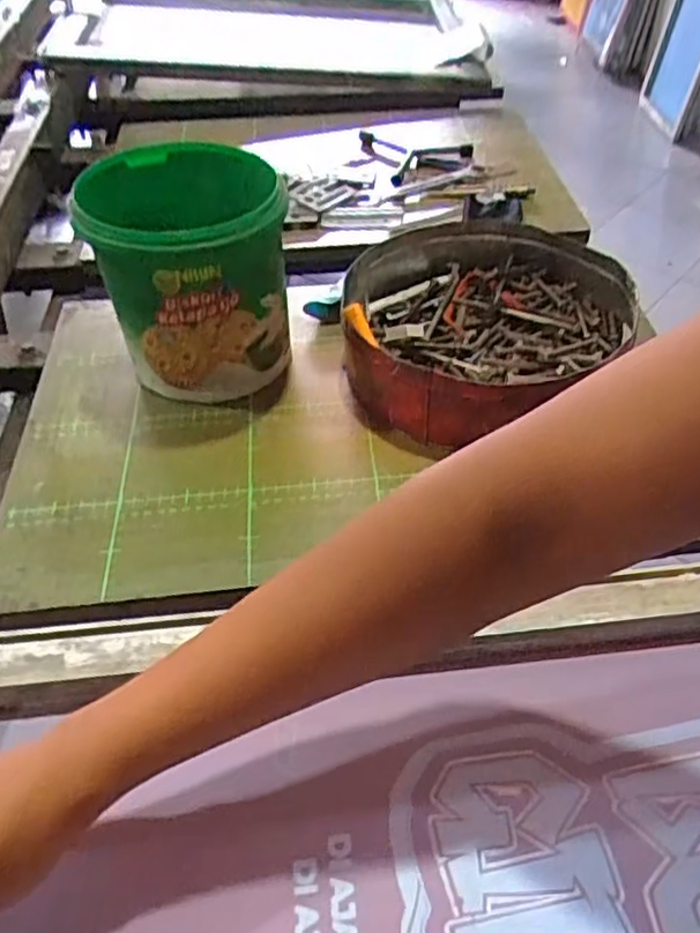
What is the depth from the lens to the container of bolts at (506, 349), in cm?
68.5
